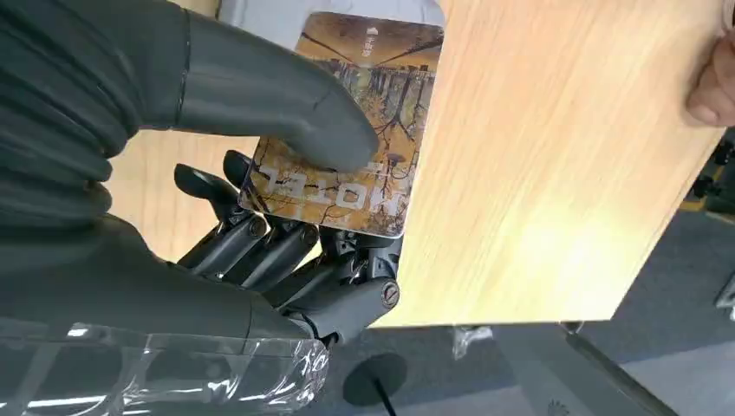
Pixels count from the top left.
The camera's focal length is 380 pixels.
Operator: How far does the camera sit from the surface at [145, 141]? Tell me briefly.
Robot: Around 21.9 cm.
Operator: I'd like to know the distance between the surface at [627, 230] and the surface at [575, 276]. Tell me briefly.
Robot: Looks like 8.5 cm.
Operator: I'd like the distance from the camera to the surface at [563, 287]. Answer in a sentence.
Robot: The camera is 44.4 cm from the surface at [563, 287].
Operator: Could you figure out which of the surface at [575, 276] and the surface at [520, 355] is farther away? Tell me briefly.
Robot: The surface at [520, 355].
